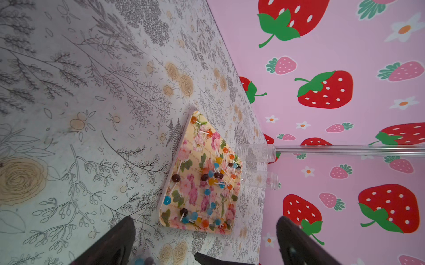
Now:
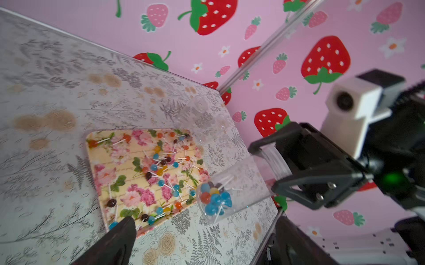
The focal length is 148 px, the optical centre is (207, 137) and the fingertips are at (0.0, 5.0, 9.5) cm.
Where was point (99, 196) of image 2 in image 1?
[173, 165]
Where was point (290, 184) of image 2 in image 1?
out of view
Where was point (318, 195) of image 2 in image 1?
out of view
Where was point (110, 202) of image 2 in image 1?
[175, 176]
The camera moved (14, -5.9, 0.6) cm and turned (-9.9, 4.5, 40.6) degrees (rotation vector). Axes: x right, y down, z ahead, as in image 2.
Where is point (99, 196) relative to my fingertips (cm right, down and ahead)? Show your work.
Match in image 1: (173, 165)
Lens distortion: small
Without the rotation = (173, 165) rotated by (9.9, -4.5, -40.6) degrees = (180, 160)
Parallax in x = 180 − 99 = 81 px
Pixels from centre = 180 − 207 = -27 px
Depth = (focal length × move right − pixels from centre × move ahead) / parallax = (148 × 14 − (-27) × 0.6) / 81 = (2072 − (-16.2)) / 81 = 2088.2 / 81 = 25.8 cm
Right of the camera ≈ -18.7 cm
Down from the camera ≈ 9.6 cm
From the fingertips = (right, down, depth) − fingertips = (-18.7, 9.6, 25.8) − (0.0, 5.0, 9.5) = (-18.7, 4.6, 16.3) cm
Between the fingers? no
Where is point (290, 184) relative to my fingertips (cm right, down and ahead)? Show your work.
Match in image 1: out of view, so can't triangulate
Depth by eye ≈ 16.1 cm
Right of the camera ≈ 9.0 cm
Down from the camera ≈ 4.8 cm
From the fingertips = (right, down, depth) − fingertips = (9.0, 4.8, 16.1) − (0.0, 5.0, 9.5) = (9.0, -0.2, 6.6) cm
Between the fingers? no
